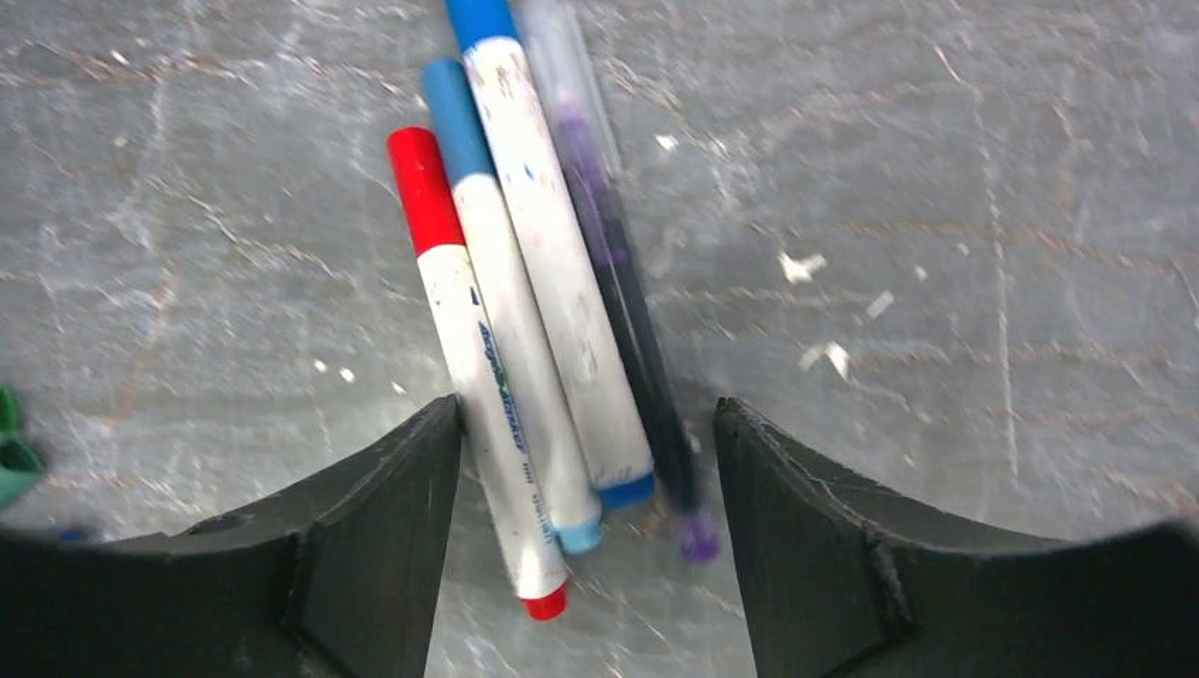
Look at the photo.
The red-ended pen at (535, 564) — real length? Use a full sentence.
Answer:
Judging from the image, the red-ended pen at (535, 564) is about 12 centimetres long.
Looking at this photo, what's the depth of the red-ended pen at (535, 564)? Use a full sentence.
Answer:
From where the picture was taken, the red-ended pen at (535, 564) is about 14 centimetres away.
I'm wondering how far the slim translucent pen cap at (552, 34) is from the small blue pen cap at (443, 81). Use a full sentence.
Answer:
The vector from the small blue pen cap at (443, 81) to the slim translucent pen cap at (552, 34) has a length of 3 centimetres.
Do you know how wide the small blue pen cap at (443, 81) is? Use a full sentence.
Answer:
Side to side, the width of the small blue pen cap at (443, 81) is about 1 centimetre.
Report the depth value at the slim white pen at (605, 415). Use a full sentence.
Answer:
The slim white pen at (605, 415) is at a depth of 14 centimetres.
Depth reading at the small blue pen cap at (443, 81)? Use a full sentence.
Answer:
Measured from the camera, the small blue pen cap at (443, 81) is 15 centimetres away.
